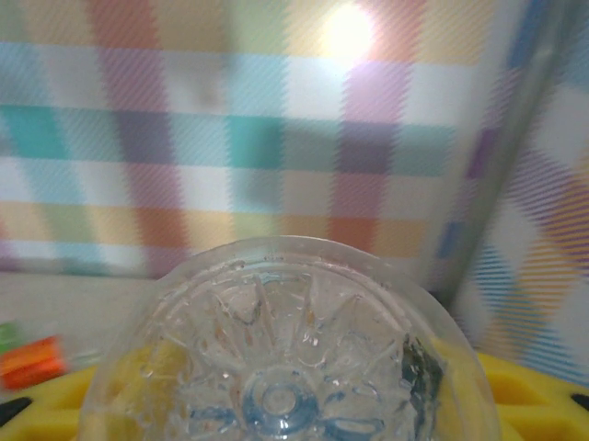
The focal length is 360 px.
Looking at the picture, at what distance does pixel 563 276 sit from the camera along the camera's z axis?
449mm

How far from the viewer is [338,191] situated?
0.617m

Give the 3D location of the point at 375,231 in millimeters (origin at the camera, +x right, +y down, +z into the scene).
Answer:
(156, 17, 663)

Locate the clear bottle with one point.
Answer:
(277,368)

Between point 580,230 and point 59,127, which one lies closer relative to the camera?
point 580,230

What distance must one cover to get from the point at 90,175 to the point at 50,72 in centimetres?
16.7

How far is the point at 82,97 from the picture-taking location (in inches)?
20.94

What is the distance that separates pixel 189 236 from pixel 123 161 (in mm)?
175

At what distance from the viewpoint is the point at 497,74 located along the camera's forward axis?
506 mm

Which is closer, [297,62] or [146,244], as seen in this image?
[297,62]

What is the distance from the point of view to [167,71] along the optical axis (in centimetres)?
50.9

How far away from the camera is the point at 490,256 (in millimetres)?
609

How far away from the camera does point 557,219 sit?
1.520ft

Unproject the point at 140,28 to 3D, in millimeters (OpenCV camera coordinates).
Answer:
(-200, -258, 478)

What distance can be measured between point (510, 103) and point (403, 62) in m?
0.169

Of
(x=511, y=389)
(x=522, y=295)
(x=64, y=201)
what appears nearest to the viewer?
(x=511, y=389)

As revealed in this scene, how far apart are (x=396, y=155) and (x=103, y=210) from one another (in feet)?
1.697

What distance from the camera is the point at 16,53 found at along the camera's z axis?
0.499 m
